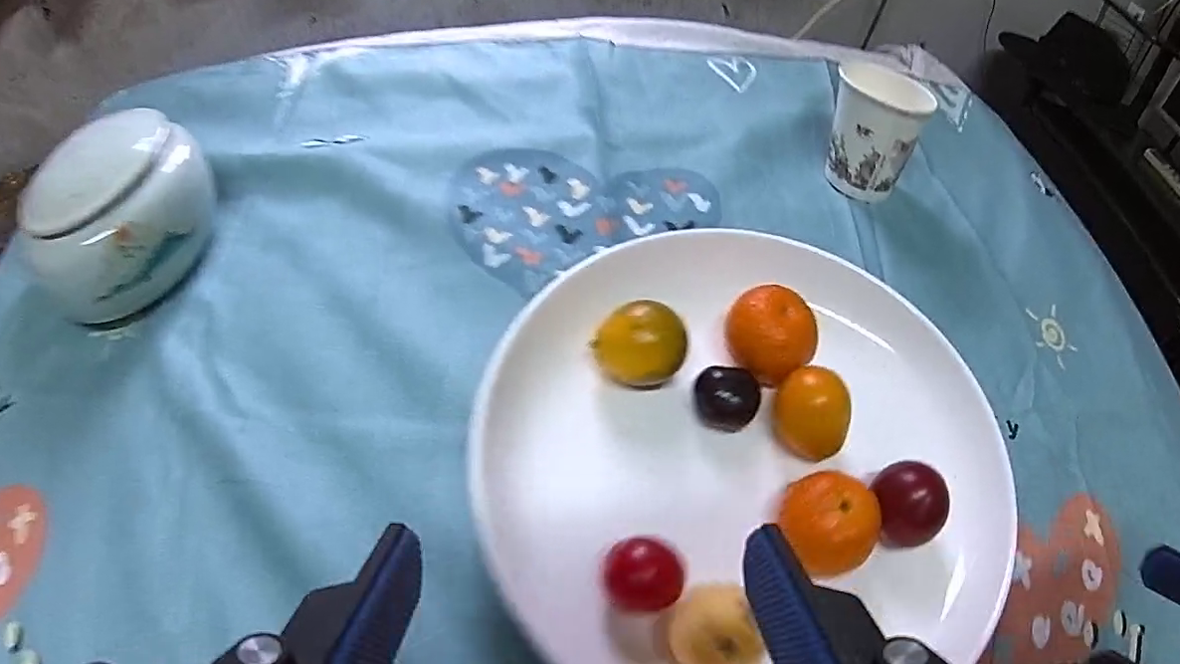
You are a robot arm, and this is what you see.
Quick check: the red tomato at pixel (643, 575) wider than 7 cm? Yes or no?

no

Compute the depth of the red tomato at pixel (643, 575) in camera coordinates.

approximately 8.3 in

